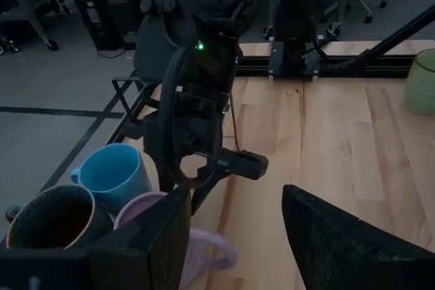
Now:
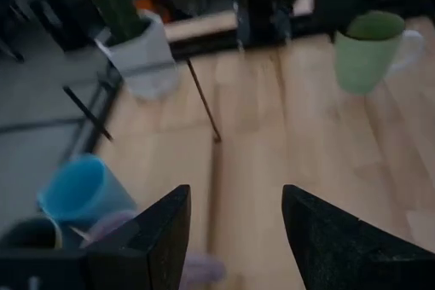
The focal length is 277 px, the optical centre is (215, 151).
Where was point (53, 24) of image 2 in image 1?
[92, 22]
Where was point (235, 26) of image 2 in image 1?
[269, 56]
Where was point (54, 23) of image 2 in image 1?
[93, 21]
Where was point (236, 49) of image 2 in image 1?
[266, 76]
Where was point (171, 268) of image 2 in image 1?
on the gripper
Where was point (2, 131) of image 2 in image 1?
[23, 111]
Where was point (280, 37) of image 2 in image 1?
[308, 74]
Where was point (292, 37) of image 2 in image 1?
[319, 75]
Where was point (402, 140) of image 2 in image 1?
[406, 184]
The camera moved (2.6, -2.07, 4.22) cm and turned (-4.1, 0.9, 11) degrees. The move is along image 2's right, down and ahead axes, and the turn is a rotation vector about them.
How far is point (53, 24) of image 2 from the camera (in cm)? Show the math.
Match in image 1: (92, 22)
Lens distortion: small
Without the rotation = (92, 22) rotated by (4.1, -0.9, -11) degrees = (57, 24)
Parallax in x = 57 - 53 = 4 px, too small to triangulate
Depth ~ 283.9 cm
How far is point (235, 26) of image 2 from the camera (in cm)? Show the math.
Match in image 1: (269, 56)
Lens distortion: small
Without the rotation = (269, 56) rotated by (4.1, -0.9, -11) degrees = (244, 25)
Parallax in x = 244 - 235 = 9 px, too small to triangulate
Depth ~ 71.8 cm
